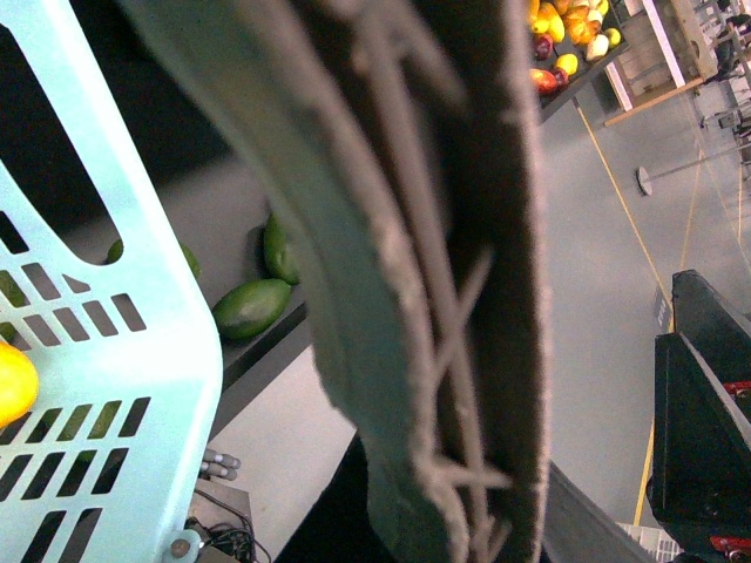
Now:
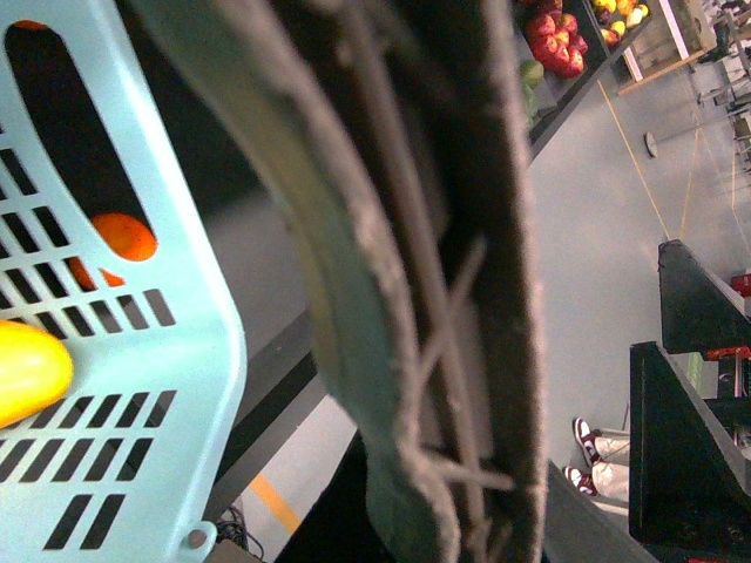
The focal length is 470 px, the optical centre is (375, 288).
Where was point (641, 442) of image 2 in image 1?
moved
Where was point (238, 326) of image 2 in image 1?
moved
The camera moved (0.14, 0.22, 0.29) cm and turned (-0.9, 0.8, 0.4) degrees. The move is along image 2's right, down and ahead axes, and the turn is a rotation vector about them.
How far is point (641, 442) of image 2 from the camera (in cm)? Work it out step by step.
Match in image 1: it moved, so can't triangulate
Estimated depth ~ 19.6 cm
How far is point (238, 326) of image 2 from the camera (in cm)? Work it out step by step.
Match in image 1: it moved, so can't triangulate
Estimated depth ~ 25.3 cm
